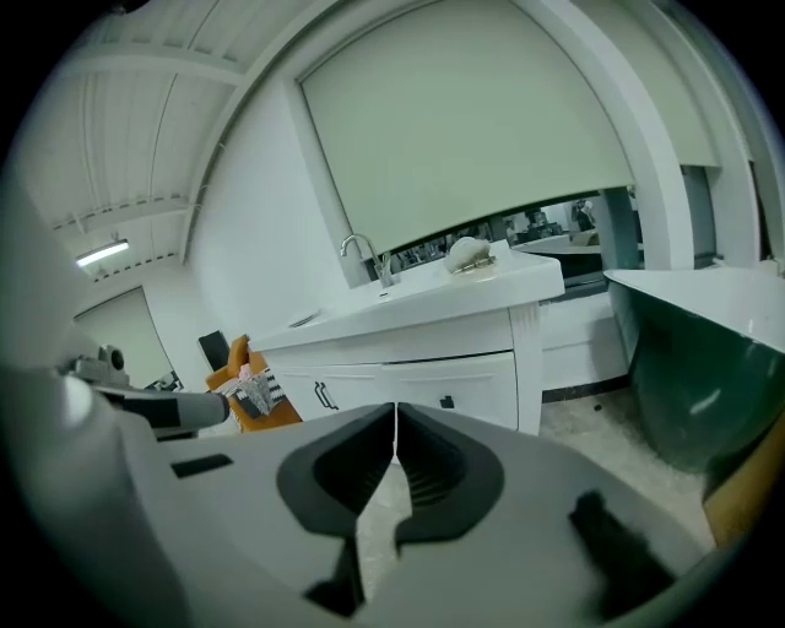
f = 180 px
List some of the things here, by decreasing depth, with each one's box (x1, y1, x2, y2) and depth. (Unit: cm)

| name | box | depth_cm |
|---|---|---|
| striped cloth | [213, 368, 286, 426] | 161.5 |
| orange chair | [206, 335, 302, 432] | 104.1 |
| silver faucet | [340, 234, 395, 287] | 79.9 |
| white vanity cabinet | [276, 351, 518, 429] | 35.4 |

